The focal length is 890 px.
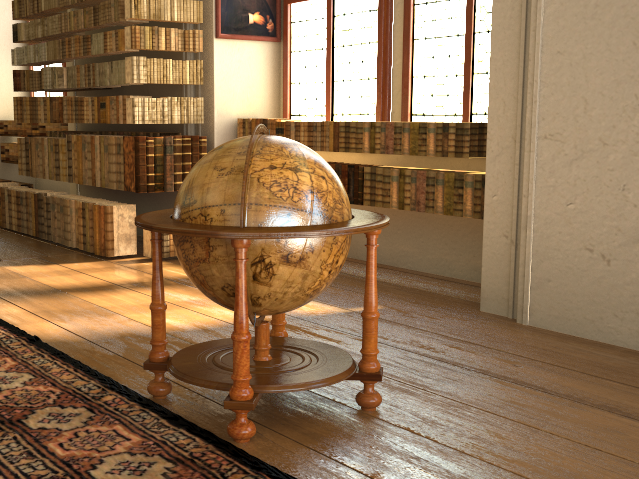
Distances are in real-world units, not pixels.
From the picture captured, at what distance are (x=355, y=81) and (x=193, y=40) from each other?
1799 mm

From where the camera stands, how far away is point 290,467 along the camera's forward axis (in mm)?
3756

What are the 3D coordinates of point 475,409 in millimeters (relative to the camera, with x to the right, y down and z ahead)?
(794, 870, 4578)

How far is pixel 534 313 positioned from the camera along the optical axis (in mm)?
6425

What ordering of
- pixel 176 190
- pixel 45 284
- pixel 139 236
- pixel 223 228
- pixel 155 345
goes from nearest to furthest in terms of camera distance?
pixel 223 228 → pixel 155 345 → pixel 45 284 → pixel 176 190 → pixel 139 236

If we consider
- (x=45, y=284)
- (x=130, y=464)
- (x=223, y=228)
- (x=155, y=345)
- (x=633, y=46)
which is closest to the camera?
(x=130, y=464)

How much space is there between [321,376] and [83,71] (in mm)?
7047

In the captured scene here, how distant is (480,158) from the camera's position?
8007 millimetres

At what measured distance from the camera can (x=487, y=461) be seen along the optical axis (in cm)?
388

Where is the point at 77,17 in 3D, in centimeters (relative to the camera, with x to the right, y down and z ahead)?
(-276, -253, 1002)

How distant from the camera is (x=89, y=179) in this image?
401 inches

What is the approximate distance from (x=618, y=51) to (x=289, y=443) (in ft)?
11.2

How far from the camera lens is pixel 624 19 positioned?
18.8 ft

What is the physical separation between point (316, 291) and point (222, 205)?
0.65 metres

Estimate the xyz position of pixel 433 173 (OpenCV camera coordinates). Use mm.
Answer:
(956, -555, 7576)

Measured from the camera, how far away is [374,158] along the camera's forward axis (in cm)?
908

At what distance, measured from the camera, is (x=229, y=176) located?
4109 mm

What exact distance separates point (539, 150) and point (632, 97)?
0.77 metres

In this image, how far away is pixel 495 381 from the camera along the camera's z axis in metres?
5.07

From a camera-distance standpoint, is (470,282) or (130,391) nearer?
(130,391)

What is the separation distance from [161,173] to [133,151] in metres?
0.37

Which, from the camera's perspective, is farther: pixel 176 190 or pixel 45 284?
pixel 176 190

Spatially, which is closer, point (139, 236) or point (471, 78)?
point (471, 78)
